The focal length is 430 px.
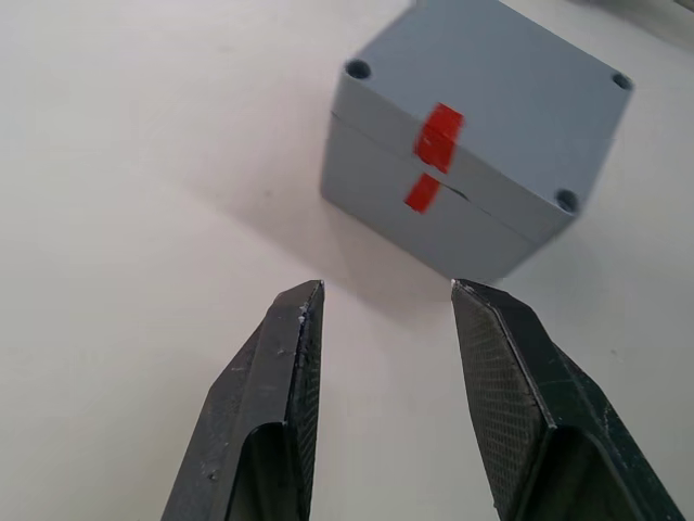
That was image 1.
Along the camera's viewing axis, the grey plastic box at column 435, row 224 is 15.4 centimeters out.
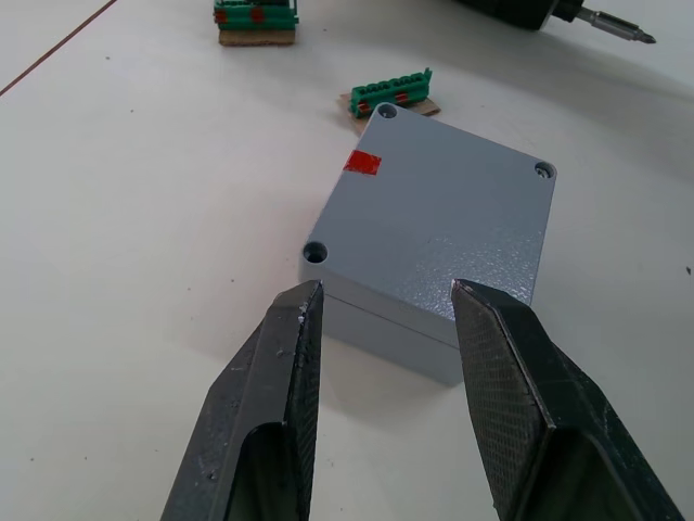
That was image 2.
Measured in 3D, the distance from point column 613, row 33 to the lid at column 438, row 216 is 21.1 centimeters.
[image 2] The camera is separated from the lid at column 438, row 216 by 13.8 centimeters.
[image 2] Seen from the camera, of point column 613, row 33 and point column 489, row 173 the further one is point column 613, row 33.
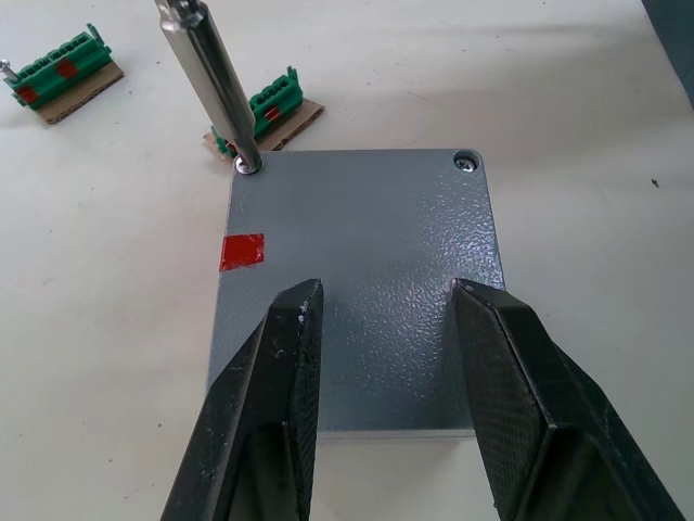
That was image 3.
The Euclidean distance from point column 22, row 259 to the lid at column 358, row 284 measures 13.9 centimeters.
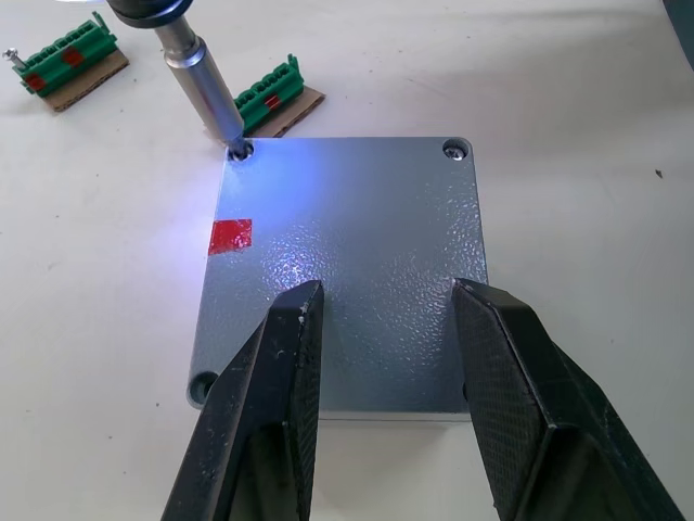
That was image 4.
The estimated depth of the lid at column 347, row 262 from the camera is 10.9 centimeters.
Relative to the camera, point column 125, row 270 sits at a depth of 15.7 centimeters.
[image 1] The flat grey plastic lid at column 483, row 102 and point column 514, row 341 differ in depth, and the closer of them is point column 514, row 341.
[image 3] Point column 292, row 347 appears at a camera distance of 6.7 centimeters.
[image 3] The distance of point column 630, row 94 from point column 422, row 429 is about 19.0 centimeters.
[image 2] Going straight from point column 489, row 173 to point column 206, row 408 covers 12.4 centimeters.
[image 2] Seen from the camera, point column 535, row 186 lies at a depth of 15.0 centimeters.
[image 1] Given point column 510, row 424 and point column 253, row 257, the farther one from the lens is point column 253, row 257.
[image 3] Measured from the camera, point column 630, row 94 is 19.2 centimeters away.
